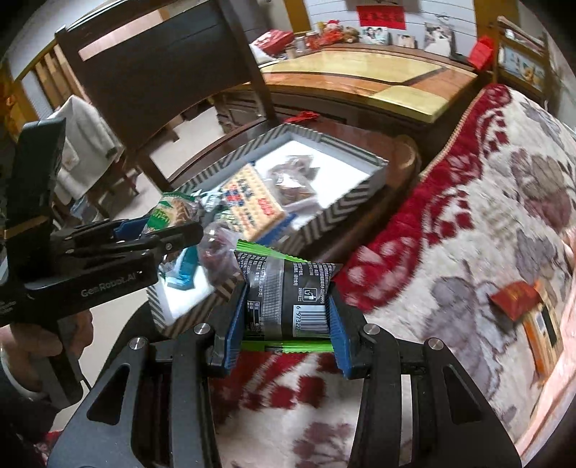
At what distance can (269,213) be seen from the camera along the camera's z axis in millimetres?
245

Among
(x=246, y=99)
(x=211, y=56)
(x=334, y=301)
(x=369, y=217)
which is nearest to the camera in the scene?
(x=334, y=301)

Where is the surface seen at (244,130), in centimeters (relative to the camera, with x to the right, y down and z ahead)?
(-10.1, -25.8, 49.7)

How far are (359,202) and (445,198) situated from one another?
0.135 meters

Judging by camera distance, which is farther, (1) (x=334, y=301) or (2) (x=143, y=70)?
(2) (x=143, y=70)

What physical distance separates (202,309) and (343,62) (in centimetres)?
106.1

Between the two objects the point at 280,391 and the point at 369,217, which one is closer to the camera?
the point at 280,391

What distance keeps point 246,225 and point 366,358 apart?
212 mm

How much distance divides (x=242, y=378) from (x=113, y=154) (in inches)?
56.99

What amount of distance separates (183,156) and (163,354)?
176.9 centimetres

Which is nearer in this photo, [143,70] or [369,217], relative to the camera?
[369,217]

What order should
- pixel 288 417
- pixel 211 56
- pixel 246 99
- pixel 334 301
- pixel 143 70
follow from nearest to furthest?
pixel 334 301 → pixel 288 417 → pixel 143 70 → pixel 211 56 → pixel 246 99

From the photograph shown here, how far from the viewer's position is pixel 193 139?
1.680 m

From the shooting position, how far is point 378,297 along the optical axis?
0.656 ft

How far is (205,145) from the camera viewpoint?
1510 millimetres

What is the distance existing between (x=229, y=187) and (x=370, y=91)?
1.507 feet

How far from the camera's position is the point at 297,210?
25.4cm

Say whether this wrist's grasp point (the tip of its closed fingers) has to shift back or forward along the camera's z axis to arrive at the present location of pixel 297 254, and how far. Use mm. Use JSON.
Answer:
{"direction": "forward", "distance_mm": 108}

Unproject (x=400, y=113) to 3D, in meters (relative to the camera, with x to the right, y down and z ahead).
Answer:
(0.264, -0.281, 0.405)

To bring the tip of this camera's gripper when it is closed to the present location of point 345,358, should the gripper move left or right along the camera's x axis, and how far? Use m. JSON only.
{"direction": "right", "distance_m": 0.020}

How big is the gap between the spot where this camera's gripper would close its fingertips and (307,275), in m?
0.030

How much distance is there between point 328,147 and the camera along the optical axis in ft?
1.061

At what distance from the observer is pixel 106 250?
3.95 inches

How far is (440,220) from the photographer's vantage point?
228 millimetres

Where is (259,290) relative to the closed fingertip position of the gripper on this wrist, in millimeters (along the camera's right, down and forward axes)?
(-13, -10, -26)

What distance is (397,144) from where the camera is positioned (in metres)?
0.317

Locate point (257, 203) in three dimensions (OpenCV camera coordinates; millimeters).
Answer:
(-33, -39, 260)
